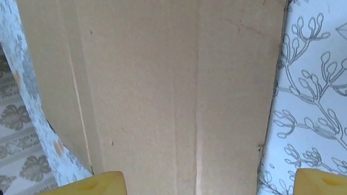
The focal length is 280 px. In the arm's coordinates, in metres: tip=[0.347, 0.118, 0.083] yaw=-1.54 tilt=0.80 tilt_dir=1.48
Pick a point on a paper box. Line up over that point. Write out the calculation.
Paper box: pixel (176, 47)
Where the gripper would land: (311, 111)
Gap right in the image ≈ -0.095 m
Gap up in the image ≈ 0.018 m
Image right, in the arm's axes = (cos(yaw), sin(yaw)) = (cos(-1.54), sin(-1.54)) = (0.031, -1.000)
Image up, in the arm's axes = (-sin(yaw), cos(yaw)) = (1.000, 0.031)
Move = gap right * image right + gap up * image up = -0.095 * (0.031, -1.000) + 0.018 * (1.000, 0.031) = (0.015, 0.096) m
Target = tip + move = (0.347, 0.118) + (0.015, 0.096) = (0.362, 0.214) m
Distance to move = sqrt(0.015^2 + 0.096^2) = 0.097 m
Lined up already (within 0.02 m)? 0.097 >= 0.02, so no
